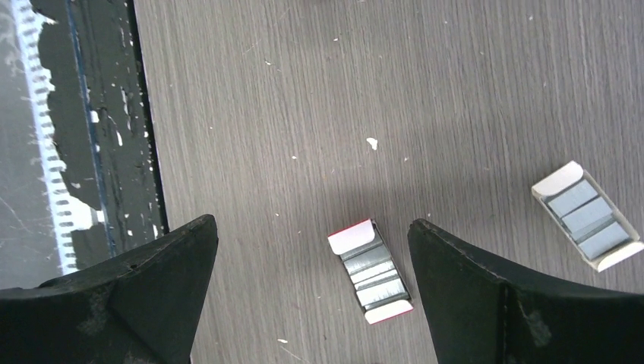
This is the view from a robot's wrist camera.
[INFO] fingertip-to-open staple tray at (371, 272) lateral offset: 43 mm right
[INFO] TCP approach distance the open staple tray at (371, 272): 27 mm
